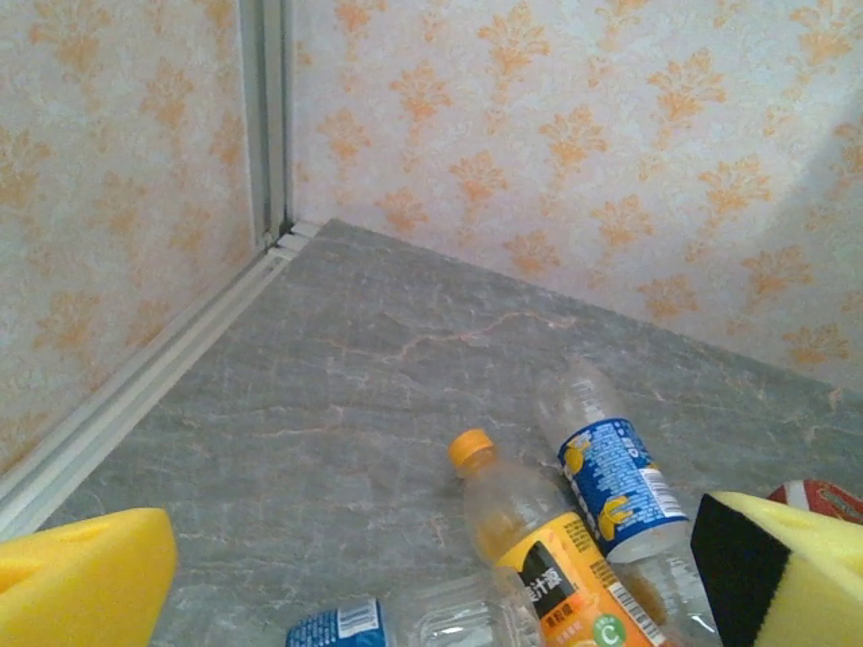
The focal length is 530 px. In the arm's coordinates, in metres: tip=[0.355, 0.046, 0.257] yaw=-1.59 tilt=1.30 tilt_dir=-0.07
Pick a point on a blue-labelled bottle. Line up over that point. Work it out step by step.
Blue-labelled bottle: at (614, 479)
Where the gripper would land: below the image
Gap right in the image ~ 0.154 m
Gap up in the image ~ 0.141 m
Image right, in the arm's axes = (cos(yaw), sin(yaw)) = (cos(-1.59), sin(-1.59)) = (-0.019, -1.000)
Image up, in the arm's axes = (-sin(yaw), cos(yaw)) = (1.000, -0.019)
Move = gap right * image right + gap up * image up = 0.154 * (-0.019, -1.000) + 0.141 * (1.000, -0.019) = (0.138, -0.157) m
New position = tip + move = (0.355, 0.046) + (0.138, -0.157) = (0.493, -0.111) m
Distance to move = sqrt(0.138**2 + (-0.157)**2) = 0.209 m
Lined up before the move (within 0.02 m)? 0.209 >= 0.02, so no
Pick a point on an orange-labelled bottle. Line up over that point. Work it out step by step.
Orange-labelled bottle: at (560, 560)
Where the gripper would land: below the image
Gap right in the image ~ 0.106 m
Gap up in the image ~ 0.083 m
Image right, in the arm's axes = (cos(yaw), sin(yaw)) = (cos(-1.59), sin(-1.59)) = (-0.019, -1.000)
Image up, in the arm's axes = (-sin(yaw), cos(yaw)) = (1.000, -0.019)
Move = gap right * image right + gap up * image up = 0.106 * (-0.019, -1.000) + 0.083 * (1.000, -0.019) = (0.081, -0.108) m
New position = tip + move = (0.355, 0.046) + (0.081, -0.108) = (0.436, -0.062) m
Distance to move = sqrt(0.081**2 + (-0.108)**2) = 0.135 m
Lined up before the move (within 0.02 m)? 0.135 >= 0.02, so no
